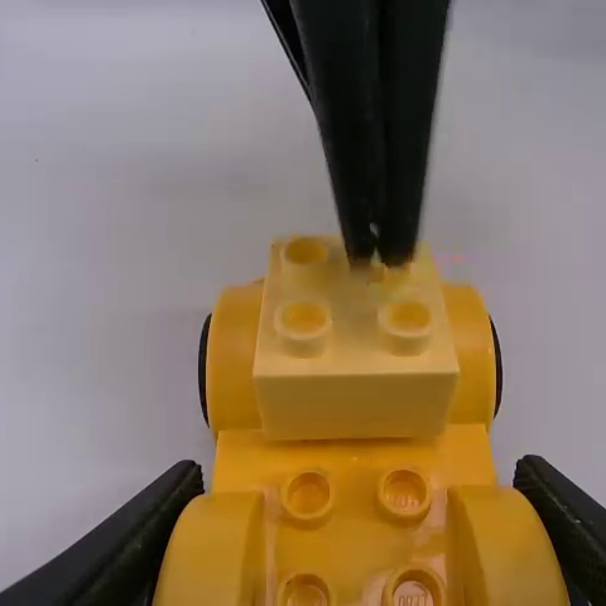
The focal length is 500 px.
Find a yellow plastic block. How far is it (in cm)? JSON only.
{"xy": [356, 354], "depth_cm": 8.2}
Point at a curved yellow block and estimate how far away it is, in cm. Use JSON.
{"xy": [505, 564], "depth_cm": 7.0}
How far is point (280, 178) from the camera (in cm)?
18.5
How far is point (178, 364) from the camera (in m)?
0.129
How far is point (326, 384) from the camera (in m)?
0.081
